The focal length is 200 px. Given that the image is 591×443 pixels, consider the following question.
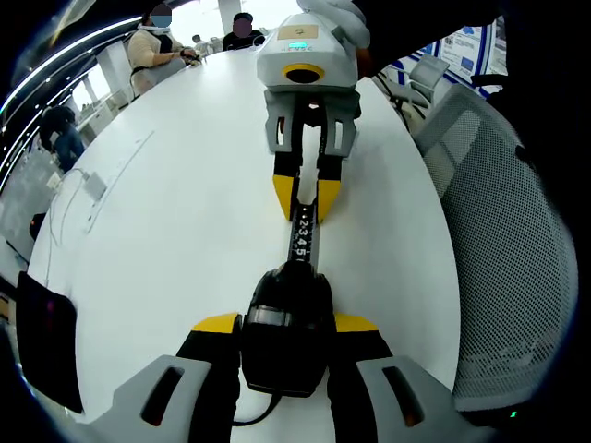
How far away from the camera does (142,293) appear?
17.7cm

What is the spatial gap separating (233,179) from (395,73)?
3.123 meters

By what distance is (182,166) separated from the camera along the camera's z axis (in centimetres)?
28.0

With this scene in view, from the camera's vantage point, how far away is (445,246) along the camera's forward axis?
0.600 feet

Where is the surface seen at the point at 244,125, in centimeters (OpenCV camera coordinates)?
(-8.6, -18.4, 32.4)

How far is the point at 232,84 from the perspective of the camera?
0.480 meters

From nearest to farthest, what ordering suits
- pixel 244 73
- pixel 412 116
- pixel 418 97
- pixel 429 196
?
pixel 429 196 < pixel 244 73 < pixel 418 97 < pixel 412 116

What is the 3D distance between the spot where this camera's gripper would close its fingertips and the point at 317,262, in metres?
0.080

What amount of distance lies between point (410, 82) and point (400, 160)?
2.056 meters

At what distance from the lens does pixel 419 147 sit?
0.927 ft

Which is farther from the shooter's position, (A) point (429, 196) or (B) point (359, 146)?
(B) point (359, 146)

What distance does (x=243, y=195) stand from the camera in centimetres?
23.8

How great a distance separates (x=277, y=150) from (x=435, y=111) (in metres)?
0.300

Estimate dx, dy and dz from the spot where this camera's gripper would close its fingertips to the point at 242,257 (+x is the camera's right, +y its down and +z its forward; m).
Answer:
(-0.053, -0.025, 0.082)

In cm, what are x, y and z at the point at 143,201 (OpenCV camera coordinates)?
(-23.7, -3.7, 24.9)

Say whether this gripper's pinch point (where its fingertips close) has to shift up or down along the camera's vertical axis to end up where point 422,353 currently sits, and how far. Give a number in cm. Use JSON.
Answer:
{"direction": "down", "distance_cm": 7.3}

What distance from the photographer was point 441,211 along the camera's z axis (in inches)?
8.10

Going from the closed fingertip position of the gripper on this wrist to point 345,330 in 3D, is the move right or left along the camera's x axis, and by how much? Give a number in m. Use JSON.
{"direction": "right", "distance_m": 0.024}

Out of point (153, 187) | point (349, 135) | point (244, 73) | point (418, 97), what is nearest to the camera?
point (349, 135)

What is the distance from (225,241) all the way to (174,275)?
74mm

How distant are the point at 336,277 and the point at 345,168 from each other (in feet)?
0.487

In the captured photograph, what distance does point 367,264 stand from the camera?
185mm

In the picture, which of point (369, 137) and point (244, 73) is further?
point (244, 73)

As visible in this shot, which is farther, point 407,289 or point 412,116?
point 412,116

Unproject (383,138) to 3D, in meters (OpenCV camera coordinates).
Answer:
(0.159, -0.146, 0.283)

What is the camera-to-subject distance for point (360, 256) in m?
0.190

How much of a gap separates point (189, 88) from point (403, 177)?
775mm
